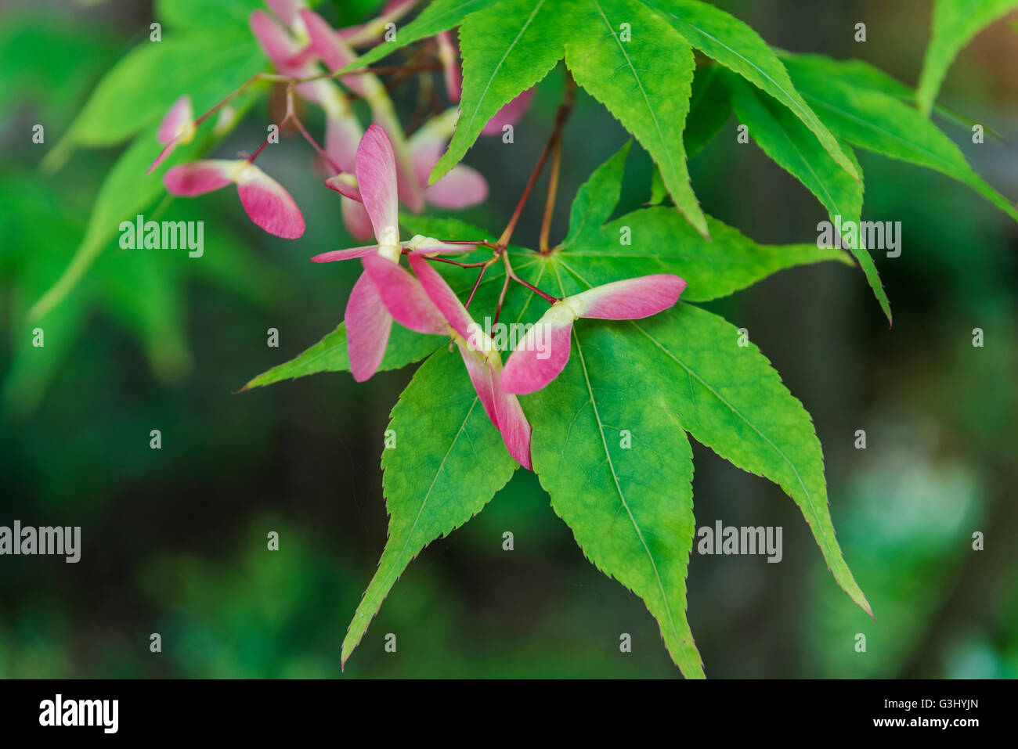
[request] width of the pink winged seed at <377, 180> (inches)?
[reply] 0.2 inches
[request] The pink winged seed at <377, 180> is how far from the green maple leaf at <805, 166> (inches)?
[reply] 2.3 inches
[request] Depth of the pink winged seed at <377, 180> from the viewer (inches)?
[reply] 5.5 inches
